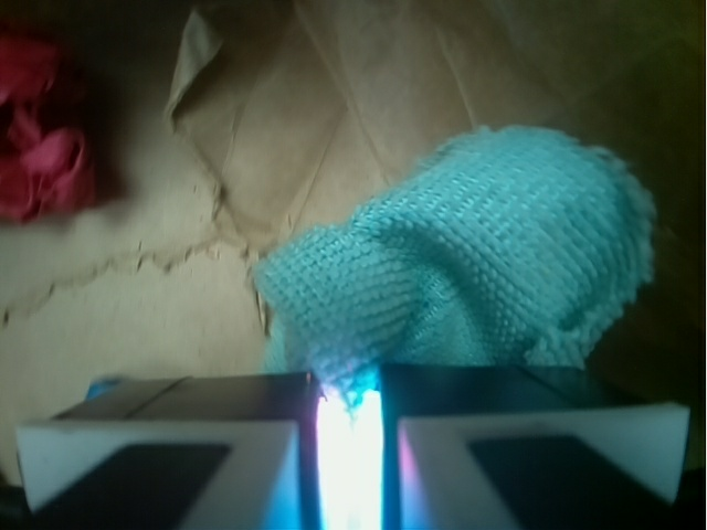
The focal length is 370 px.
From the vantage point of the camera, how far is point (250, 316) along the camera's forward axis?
0.121 metres

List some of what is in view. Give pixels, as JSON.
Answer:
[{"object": "blue cloth", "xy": [475, 265]}]

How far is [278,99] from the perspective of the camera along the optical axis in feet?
0.410

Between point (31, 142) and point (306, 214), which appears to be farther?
point (306, 214)

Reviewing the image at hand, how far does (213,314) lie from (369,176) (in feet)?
0.234

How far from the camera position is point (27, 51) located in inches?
3.11

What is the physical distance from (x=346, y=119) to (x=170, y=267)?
79mm

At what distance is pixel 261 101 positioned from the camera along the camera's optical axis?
124 mm

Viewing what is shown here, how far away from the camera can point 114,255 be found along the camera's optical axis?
119 mm

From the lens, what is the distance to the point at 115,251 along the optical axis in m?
0.119

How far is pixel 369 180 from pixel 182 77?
0.067 meters

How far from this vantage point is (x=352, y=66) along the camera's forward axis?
0.124m

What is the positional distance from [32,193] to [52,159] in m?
0.015

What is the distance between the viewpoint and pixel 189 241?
4.80 inches

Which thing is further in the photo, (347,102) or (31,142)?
(347,102)

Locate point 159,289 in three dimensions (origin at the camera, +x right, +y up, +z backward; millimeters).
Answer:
(-58, -7, -119)

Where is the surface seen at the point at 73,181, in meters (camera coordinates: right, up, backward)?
(-0.072, 0.024, -0.095)
